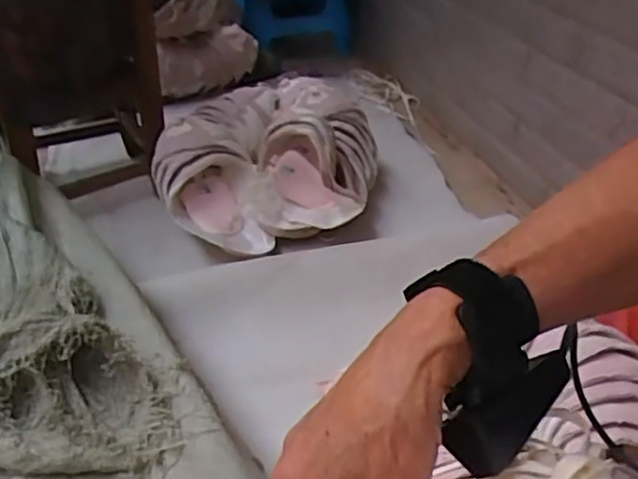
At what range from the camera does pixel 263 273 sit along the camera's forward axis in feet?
3.345

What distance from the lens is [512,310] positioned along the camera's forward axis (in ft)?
0.957

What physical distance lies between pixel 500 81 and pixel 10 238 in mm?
865

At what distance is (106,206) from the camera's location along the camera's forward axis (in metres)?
1.312

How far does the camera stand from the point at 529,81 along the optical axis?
1.139 metres

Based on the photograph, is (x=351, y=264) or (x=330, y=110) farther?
(x=330, y=110)

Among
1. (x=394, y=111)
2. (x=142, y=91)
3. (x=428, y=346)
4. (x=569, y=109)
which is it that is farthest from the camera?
(x=394, y=111)

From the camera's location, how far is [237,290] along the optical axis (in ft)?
3.282

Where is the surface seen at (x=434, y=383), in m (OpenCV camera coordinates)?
(0.048, 0.060, 0.279)

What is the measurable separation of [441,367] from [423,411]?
20 mm

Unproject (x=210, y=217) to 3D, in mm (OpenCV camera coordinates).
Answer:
(-184, -38, 1140)

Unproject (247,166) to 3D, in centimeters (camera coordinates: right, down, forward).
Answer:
(-12.5, -12.9, 117.5)

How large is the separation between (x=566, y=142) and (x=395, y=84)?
31.27 inches

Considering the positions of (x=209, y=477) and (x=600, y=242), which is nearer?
(x=600, y=242)

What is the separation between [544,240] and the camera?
302 millimetres

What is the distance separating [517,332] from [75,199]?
1.108 m

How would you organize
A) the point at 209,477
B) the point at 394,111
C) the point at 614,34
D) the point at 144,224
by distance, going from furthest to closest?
the point at 394,111
the point at 144,224
the point at 614,34
the point at 209,477

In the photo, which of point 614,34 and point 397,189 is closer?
point 614,34

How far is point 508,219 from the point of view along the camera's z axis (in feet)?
3.821

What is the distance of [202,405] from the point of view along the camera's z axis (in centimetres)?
63.1

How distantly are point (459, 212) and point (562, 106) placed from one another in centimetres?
26.8

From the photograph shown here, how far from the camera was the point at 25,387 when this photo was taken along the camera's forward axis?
0.630 meters

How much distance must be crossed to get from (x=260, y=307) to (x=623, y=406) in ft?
1.660
